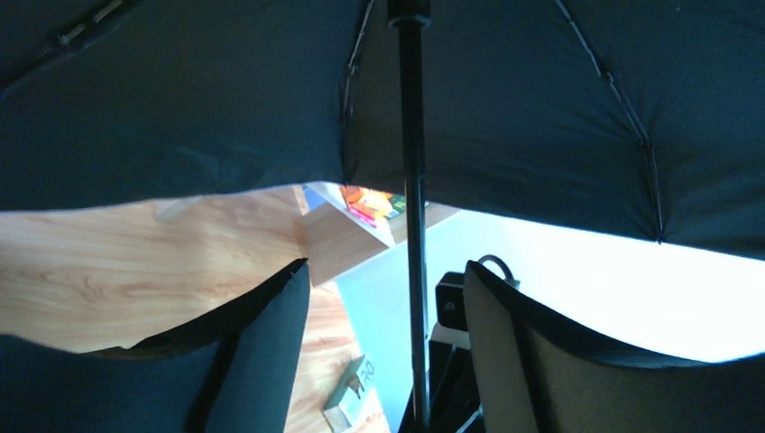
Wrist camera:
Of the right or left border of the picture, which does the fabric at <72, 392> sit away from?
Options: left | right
right
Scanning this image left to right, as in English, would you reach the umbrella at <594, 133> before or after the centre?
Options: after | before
after
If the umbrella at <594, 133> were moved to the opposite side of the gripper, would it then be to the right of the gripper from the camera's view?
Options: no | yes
no
